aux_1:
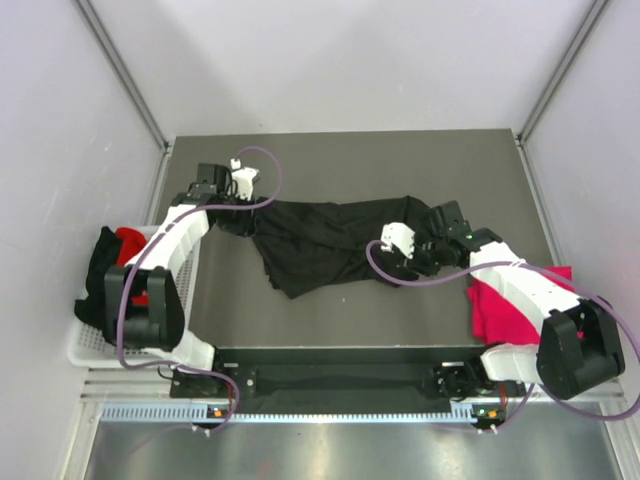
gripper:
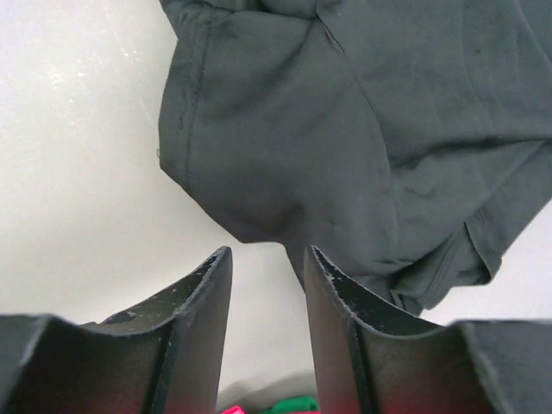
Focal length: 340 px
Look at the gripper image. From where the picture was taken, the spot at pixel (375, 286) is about 9.5 inches away.
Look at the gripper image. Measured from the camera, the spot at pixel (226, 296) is 5.2 inches away.
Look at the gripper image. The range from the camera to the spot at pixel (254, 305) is 9.3 inches.
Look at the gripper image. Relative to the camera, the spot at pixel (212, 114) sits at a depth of 7.5 inches.
